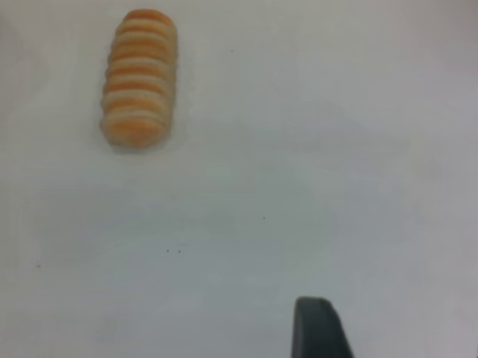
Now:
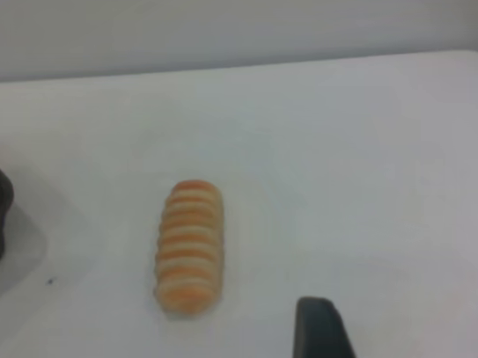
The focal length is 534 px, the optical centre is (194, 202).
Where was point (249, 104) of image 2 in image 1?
out of view
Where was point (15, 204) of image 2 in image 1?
out of view
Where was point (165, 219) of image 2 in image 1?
[114, 49]
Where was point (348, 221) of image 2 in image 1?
[303, 66]
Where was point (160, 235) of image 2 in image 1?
[109, 65]
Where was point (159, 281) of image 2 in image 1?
[106, 113]
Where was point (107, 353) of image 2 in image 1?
[51, 181]
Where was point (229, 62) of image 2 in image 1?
out of view
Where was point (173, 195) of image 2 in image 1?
[125, 24]
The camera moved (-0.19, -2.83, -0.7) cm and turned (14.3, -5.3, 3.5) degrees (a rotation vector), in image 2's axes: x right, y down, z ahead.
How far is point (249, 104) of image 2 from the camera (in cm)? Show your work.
In image 1: out of view, so can't triangulate
Depth ~ 67.6 cm
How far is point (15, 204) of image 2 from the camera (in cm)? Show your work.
In image 1: out of view, so can't triangulate
Depth ~ 60.8 cm
